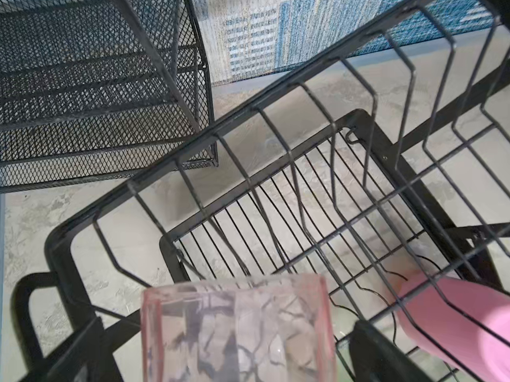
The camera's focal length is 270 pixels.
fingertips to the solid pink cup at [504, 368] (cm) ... 24.6
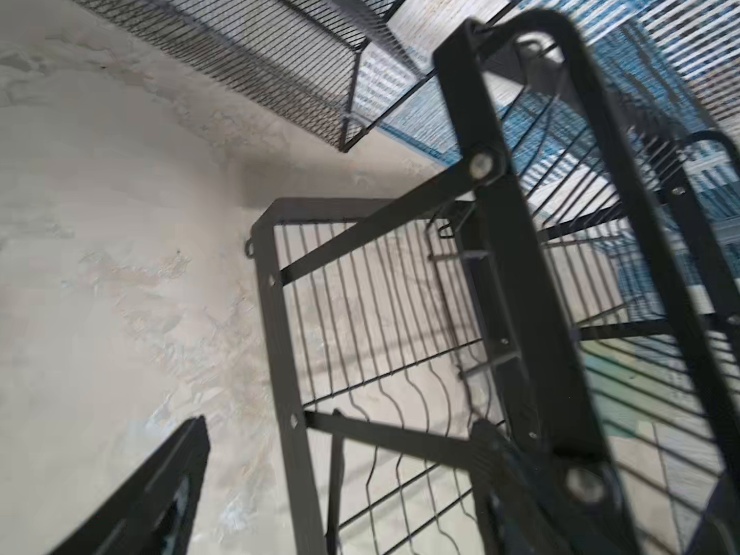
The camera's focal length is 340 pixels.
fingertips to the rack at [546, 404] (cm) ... 6.8
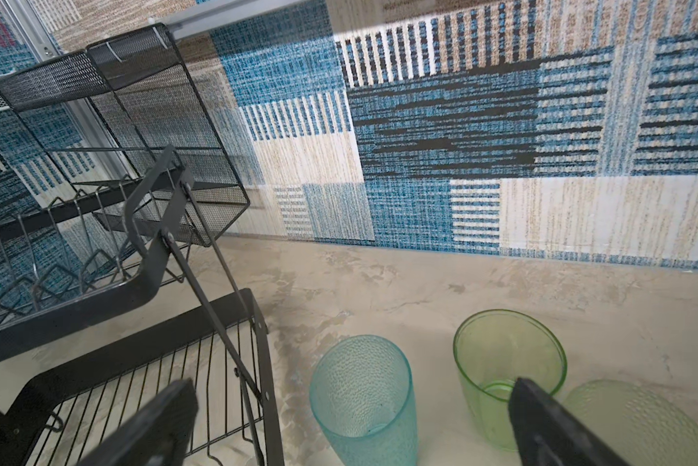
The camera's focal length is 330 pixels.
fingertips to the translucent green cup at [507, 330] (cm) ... 25.9
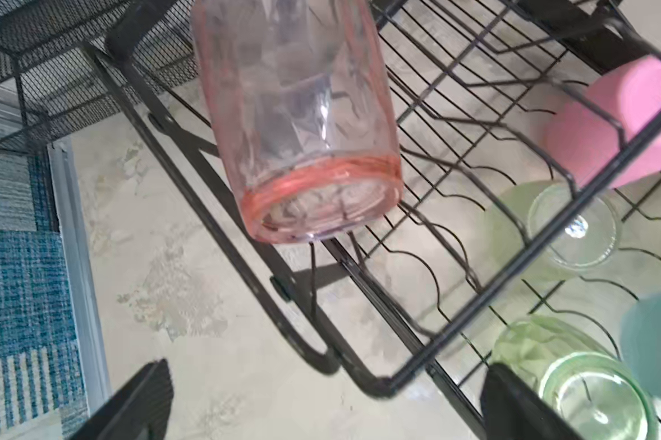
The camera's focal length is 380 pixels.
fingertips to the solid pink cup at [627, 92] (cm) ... 25.8
